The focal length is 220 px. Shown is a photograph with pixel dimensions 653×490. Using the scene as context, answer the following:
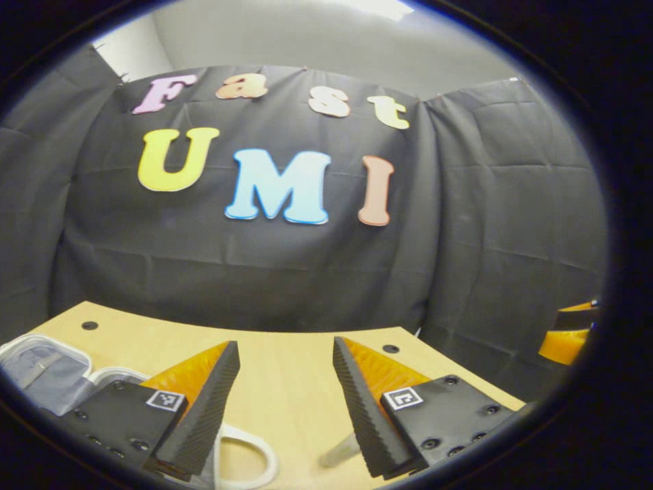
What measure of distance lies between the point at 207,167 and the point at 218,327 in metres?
0.725

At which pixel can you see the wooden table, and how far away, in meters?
(285, 401), 0.311 meters

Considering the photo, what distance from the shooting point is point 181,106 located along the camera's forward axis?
25.69 inches

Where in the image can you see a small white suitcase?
[43, 371]

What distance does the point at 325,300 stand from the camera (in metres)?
0.830

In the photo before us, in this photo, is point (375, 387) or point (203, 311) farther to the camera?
point (203, 311)

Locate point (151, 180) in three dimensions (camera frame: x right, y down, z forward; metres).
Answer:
(-0.698, -0.312, 0.628)

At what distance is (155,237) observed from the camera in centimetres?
64.0

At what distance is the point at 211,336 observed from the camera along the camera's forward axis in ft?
1.599

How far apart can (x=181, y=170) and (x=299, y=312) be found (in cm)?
81.1

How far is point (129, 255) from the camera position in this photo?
1.969 feet

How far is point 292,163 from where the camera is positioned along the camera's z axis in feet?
2.587

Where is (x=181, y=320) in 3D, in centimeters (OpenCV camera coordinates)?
(-55.5, 34.6, 65.6)

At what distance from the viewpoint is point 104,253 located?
55.6cm

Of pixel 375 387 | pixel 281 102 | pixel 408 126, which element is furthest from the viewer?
pixel 408 126

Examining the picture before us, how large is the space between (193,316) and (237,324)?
0.179 metres

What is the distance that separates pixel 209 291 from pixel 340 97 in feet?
3.919

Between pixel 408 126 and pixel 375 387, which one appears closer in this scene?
pixel 375 387

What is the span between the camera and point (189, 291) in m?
0.675
